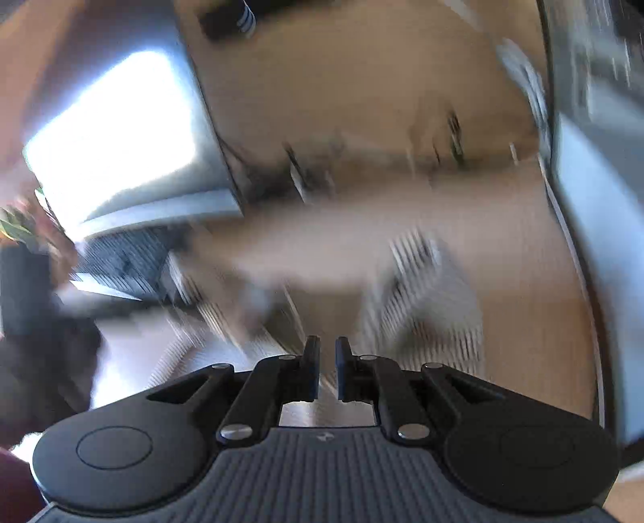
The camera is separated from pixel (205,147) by 0.298 m.
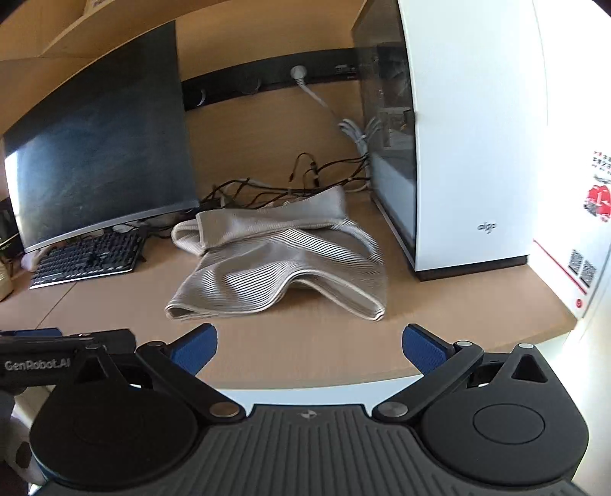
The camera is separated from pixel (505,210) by 0.317 m.
